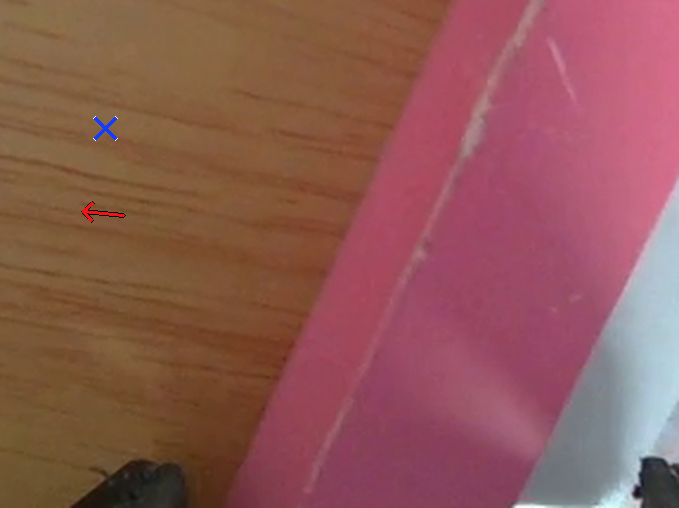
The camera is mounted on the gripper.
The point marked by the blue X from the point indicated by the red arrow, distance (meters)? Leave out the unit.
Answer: 0.008
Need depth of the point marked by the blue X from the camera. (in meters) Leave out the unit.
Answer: 0.089
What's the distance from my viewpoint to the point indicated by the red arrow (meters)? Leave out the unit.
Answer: 0.091
